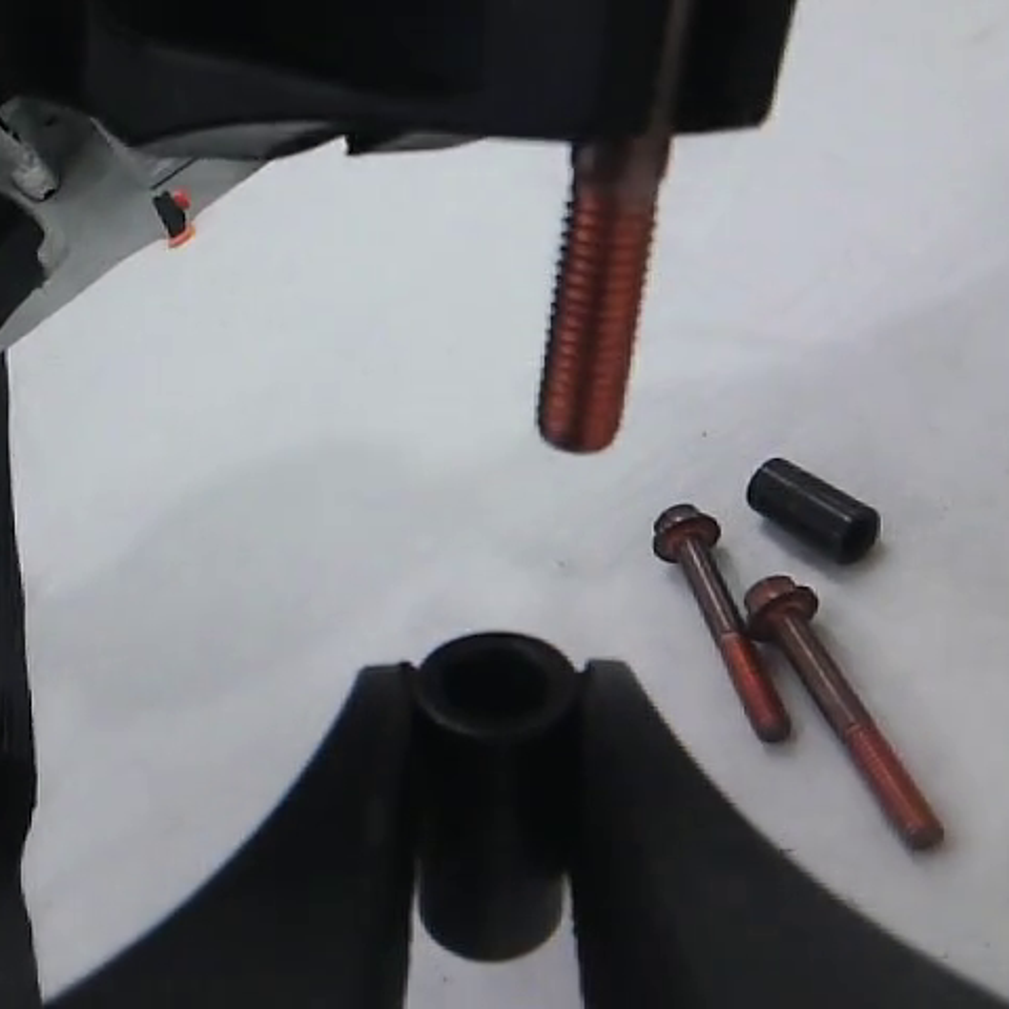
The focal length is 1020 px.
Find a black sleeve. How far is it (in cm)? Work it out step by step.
Position in the image: (492, 841)
Edges: (498, 633), (498, 961)
Span in the image = 961 − 633 = 328 px
Real span ≈ 3.7 cm
Depth = focal length × real span / span in the image = 1020 × 3.7 / 328 = 11.5 cm
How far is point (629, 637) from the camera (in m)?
0.30
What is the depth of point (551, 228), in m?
0.46
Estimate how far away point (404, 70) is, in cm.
8.2
